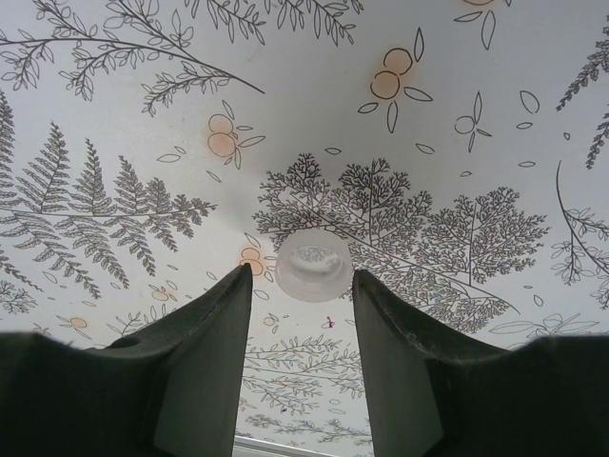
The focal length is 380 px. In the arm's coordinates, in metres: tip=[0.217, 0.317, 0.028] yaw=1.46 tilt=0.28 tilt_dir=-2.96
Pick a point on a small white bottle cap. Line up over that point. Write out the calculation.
Small white bottle cap: at (314, 266)
Where the gripper would land: (305, 250)
Gap right in the image ≈ 0.005 m
Gap up in the image ≈ -0.008 m
Image right, in the arm's axes = (cos(yaw), sin(yaw)) = (cos(1.46), sin(1.46)) = (0.111, 0.994)
Image up, in the arm's axes = (-sin(yaw), cos(yaw)) = (-0.994, 0.111)
Move = gap right × image right + gap up × image up = 0.005 × (0.111, 0.994) + (-0.008) × (-0.994, 0.111) = (0.009, 0.004) m
Target = tip + move = (0.217, 0.317) + (0.009, 0.004) = (0.226, 0.321) m
Distance to move = √(0.009² + 0.004²) = 0.010 m
Lined up already (within 0.02 m)? 0.010 < 0.02, so yes
